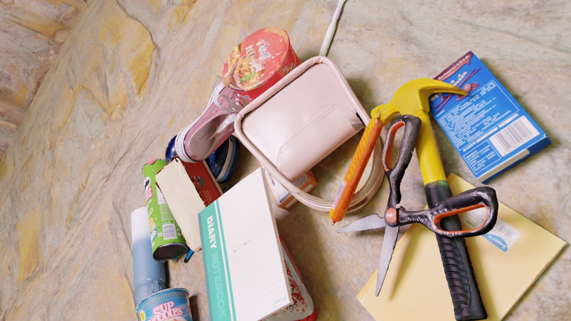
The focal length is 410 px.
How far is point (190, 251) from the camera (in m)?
0.80
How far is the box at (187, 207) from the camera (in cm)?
74.8
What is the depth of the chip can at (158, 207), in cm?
88.3
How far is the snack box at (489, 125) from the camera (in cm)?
50.4
